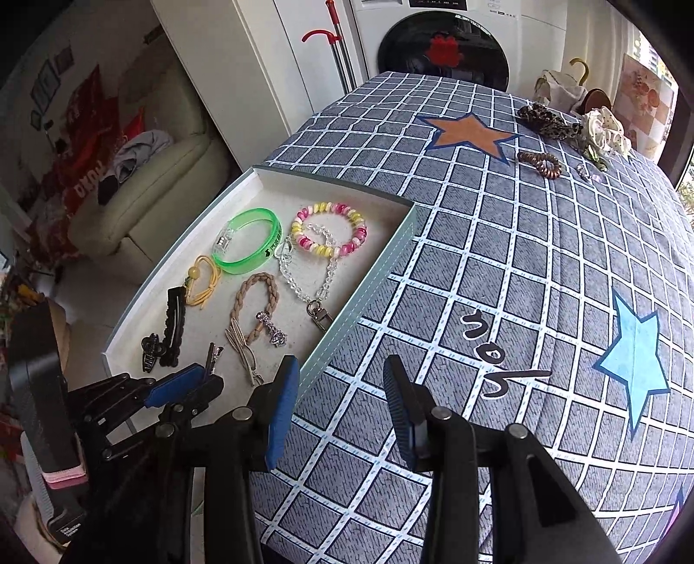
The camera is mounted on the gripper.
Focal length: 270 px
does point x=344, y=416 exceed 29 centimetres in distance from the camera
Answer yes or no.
No.
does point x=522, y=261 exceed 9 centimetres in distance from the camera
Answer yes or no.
Yes.
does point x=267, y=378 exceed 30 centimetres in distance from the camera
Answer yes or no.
No.
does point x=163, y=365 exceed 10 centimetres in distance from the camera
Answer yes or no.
Yes.
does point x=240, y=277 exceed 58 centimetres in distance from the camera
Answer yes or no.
No.
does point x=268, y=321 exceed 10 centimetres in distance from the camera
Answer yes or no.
Yes.
